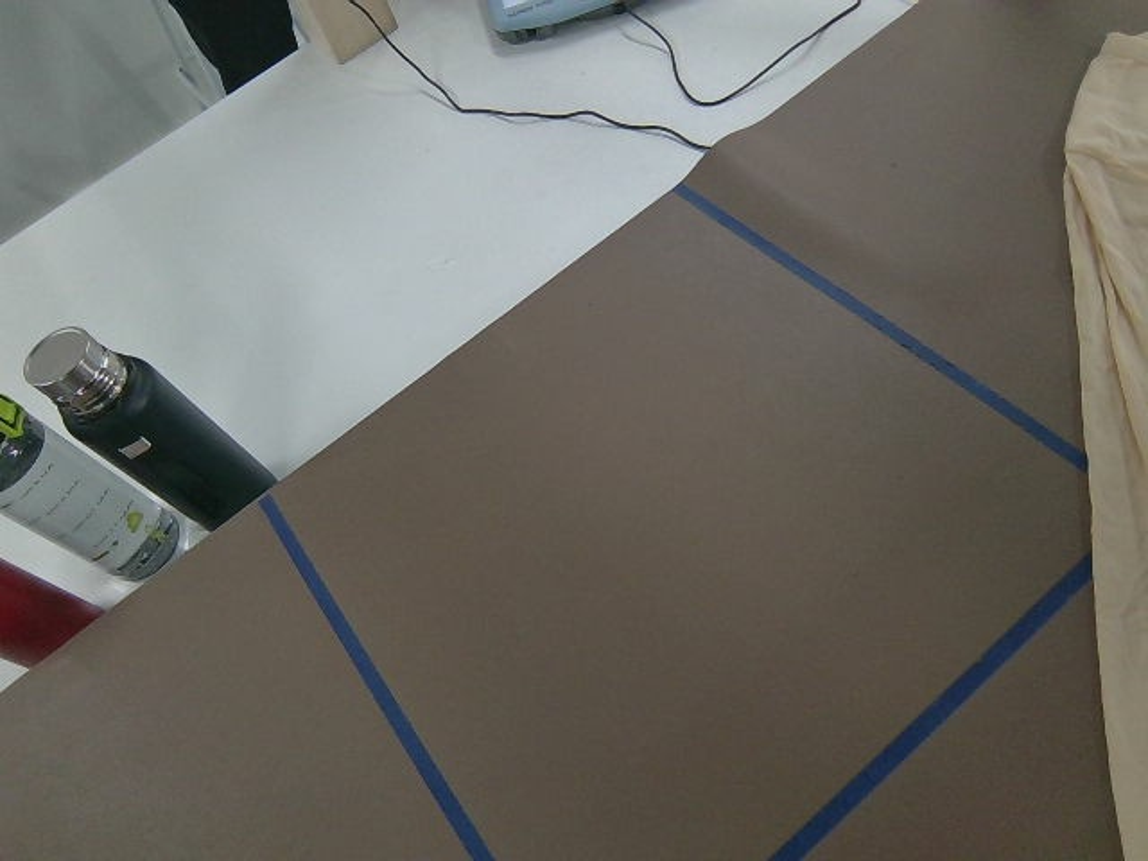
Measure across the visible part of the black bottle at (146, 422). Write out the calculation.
Physical span ≈ 6.6 cm
Opposite edges: (112, 462), (176, 389)
Span in pixels = √((176 - 112)² + (462 - 389)²) = 97 px
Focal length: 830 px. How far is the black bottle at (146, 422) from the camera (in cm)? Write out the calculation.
Depth = focal length · physical span / span in pixels = 830 · 6.6 / 97 = 56.5 cm
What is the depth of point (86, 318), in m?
0.927
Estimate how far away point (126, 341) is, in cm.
89.0
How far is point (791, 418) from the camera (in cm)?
54.1
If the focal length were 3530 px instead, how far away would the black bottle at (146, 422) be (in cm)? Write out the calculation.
Depth = focal length · physical span / span in pixels = 3530 · 6.6 / 97 = 240.2 cm
